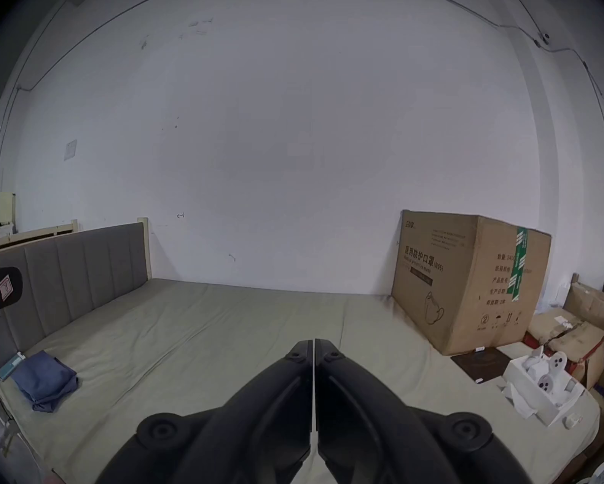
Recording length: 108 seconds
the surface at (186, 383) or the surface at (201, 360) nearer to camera The surface at (186, 383).
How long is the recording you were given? 108 seconds
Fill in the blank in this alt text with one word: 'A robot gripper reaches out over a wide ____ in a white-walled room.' Bed
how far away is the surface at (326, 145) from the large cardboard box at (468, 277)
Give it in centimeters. 89.4 cm.
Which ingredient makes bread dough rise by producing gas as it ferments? Yeast
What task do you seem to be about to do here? Possibly folding the blue cloth
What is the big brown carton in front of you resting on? The sheet-covered bed
